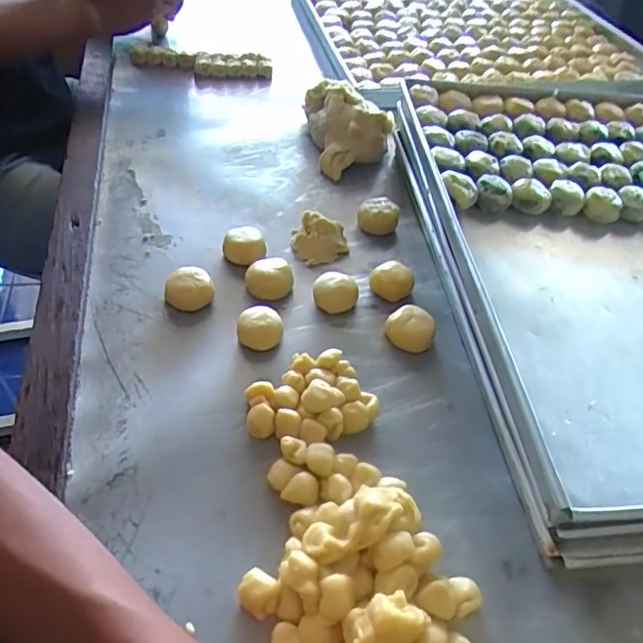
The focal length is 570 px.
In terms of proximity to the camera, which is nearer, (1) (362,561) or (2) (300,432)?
(1) (362,561)

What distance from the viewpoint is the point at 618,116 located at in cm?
65.5

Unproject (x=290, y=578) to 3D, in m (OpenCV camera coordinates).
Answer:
(-0.017, 0.146, 0.323)

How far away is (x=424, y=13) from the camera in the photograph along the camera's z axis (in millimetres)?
903

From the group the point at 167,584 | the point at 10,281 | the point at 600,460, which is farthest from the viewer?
the point at 10,281

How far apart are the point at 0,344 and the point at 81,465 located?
3.249 feet

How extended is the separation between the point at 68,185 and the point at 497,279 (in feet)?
1.573

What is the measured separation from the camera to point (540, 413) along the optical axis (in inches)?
15.65

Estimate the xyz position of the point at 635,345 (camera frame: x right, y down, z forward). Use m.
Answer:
(0.254, 0.019, 0.460)

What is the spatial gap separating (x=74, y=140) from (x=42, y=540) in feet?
1.747

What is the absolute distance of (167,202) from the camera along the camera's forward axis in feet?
1.869

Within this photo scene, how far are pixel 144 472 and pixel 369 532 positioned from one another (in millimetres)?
154

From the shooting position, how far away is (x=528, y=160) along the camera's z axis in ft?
1.893

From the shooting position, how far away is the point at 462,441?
1.387ft

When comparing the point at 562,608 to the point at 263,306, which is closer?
the point at 562,608

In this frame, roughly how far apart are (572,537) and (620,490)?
5.1cm

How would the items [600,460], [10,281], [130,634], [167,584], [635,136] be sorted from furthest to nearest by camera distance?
[10,281] → [635,136] → [600,460] → [167,584] → [130,634]

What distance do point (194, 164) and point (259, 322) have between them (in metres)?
0.270

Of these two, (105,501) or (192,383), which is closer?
(105,501)

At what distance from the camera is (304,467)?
38.1 cm

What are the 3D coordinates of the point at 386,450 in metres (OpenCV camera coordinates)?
(0.047, 0.093, 0.411)

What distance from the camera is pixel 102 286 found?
485 mm

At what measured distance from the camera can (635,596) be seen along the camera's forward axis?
1.165ft
